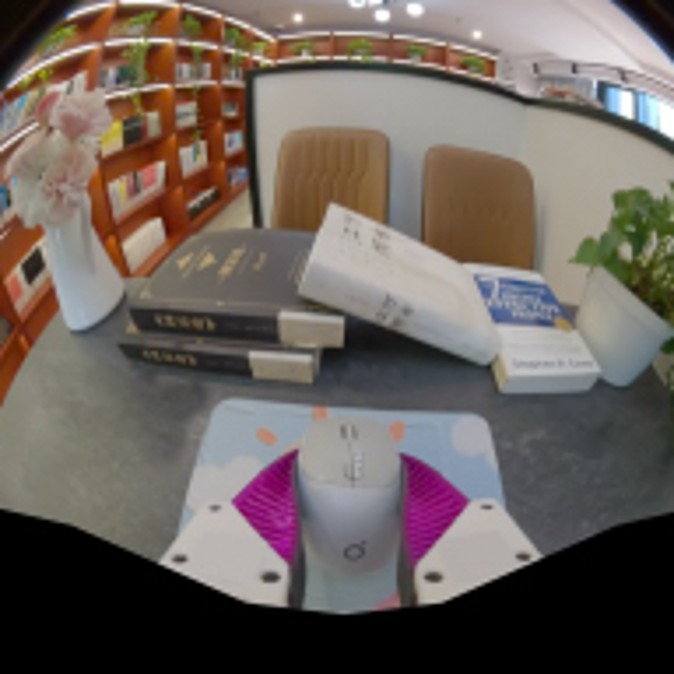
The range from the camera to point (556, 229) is 79 centimetres.
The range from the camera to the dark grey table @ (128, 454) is 22 centimetres.
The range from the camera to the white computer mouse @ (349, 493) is 11 centimetres.
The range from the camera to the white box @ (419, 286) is 29 centimetres.
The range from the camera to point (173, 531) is 18 centimetres.
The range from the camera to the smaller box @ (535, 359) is 27 centimetres.
